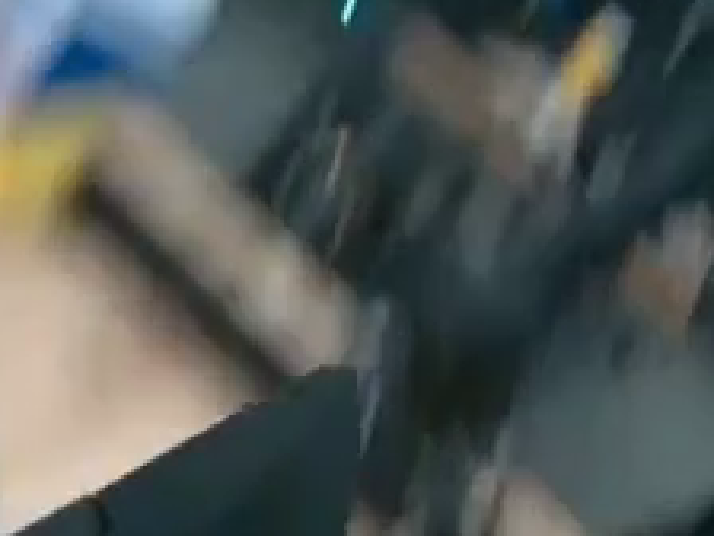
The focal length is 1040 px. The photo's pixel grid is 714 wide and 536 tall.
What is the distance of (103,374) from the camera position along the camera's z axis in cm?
62.8

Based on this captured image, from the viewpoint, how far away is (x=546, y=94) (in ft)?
7.627

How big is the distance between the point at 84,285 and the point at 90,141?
8.9cm

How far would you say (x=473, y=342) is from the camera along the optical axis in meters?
0.635

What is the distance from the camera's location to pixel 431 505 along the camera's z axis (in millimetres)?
688

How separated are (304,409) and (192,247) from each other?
2.235 ft

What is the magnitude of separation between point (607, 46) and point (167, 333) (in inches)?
90.36

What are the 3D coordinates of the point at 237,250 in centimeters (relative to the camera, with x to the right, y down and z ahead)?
(-8.8, -1.4, 84.0)

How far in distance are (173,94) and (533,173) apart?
1674 millimetres

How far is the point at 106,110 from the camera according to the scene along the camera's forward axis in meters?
0.651

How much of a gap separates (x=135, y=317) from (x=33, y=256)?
69mm

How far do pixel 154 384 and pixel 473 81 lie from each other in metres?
1.421

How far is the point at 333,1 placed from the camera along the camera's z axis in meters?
4.813

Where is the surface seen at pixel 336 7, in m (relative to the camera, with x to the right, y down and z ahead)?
(-0.081, -1.195, 4.812)

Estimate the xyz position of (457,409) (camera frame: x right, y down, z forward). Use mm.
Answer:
(65, 89, 660)

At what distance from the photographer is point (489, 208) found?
3143mm

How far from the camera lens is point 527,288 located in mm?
635

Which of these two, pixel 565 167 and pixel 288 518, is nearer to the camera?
pixel 288 518

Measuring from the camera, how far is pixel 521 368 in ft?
2.208
